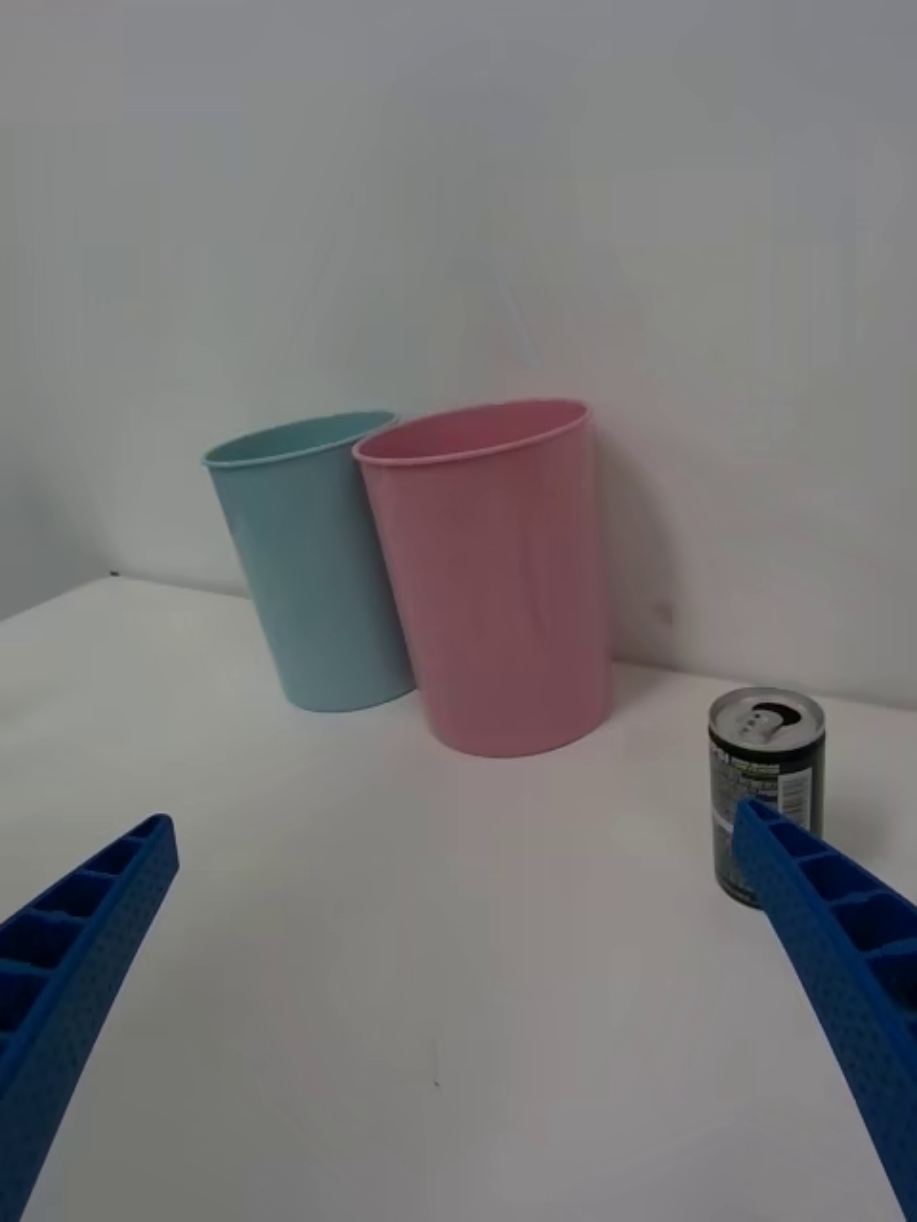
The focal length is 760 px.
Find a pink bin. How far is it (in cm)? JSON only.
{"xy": [491, 548], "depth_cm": 47.2}
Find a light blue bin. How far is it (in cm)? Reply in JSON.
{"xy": [304, 531], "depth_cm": 56.8}
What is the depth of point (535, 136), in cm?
49.3
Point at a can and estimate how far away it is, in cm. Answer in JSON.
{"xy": [778, 749], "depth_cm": 33.9}
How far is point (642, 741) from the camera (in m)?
0.526
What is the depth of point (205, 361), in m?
0.795
